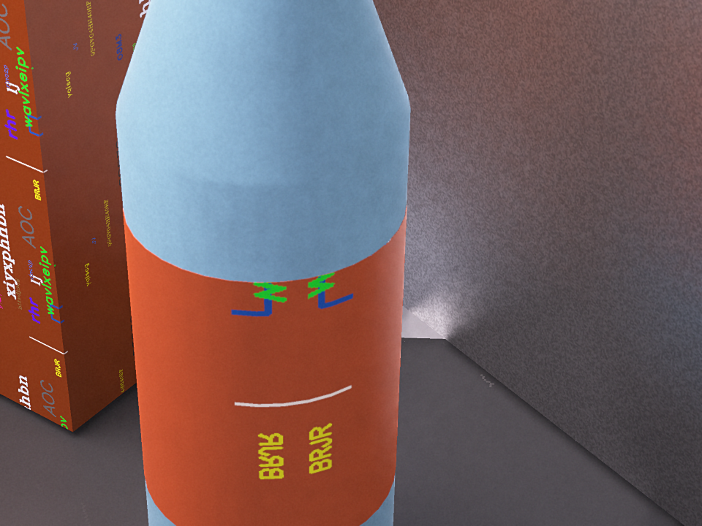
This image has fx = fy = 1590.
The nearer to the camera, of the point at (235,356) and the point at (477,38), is the point at (235,356).
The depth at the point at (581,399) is 439 millimetres.
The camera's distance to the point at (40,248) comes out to 413 millimetres.
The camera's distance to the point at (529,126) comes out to 416 millimetres.
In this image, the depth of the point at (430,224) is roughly 470 millimetres.
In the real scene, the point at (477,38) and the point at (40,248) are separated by 127 millimetres, point to point.
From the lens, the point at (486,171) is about 439 millimetres away.
